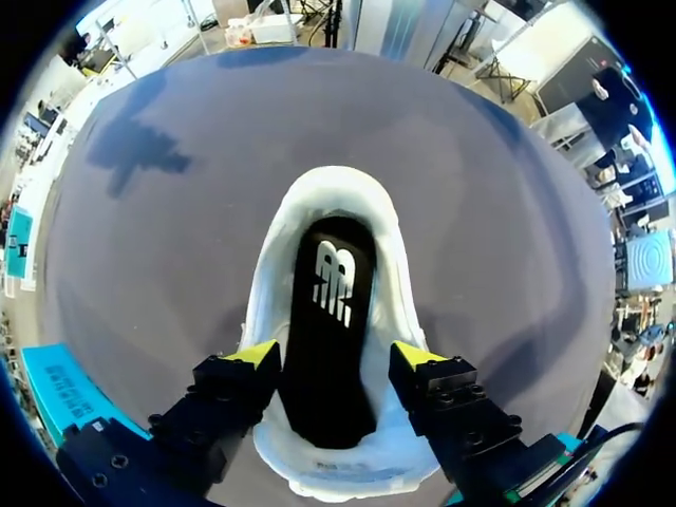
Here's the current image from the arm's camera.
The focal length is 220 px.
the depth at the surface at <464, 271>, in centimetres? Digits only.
20.7
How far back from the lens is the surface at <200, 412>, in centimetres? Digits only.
5.1
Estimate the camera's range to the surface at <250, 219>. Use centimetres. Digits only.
20.1
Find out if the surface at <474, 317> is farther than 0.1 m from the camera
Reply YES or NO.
YES
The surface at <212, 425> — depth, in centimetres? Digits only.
4.7
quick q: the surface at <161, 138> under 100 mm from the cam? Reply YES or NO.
NO
